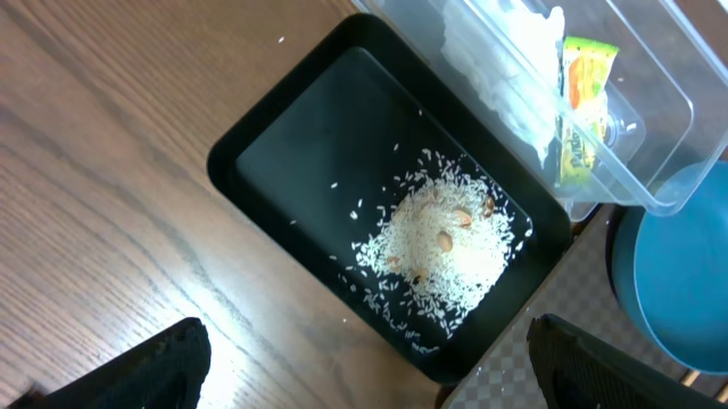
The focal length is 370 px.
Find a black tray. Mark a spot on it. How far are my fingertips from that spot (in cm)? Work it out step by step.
Where the fingertips would meet: pixel (363, 336), depth ≈ 9.5 cm
Black tray: pixel (362, 100), depth ≈ 33.2 cm
Ahead = object depth - fingertip depth = 33.2 - 9.5 = 23.7 cm
Right of the fingertips ≈ -0.3 cm
Down from the fingertips ≈ -12.8 cm
Straight-line distance = √(ahead² + right² + down²) = √(23.7² + (-0.3)² + (-12.8)²) = 26.9 cm
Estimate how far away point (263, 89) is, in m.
0.314
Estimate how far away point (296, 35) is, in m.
0.322
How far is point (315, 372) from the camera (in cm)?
31.7
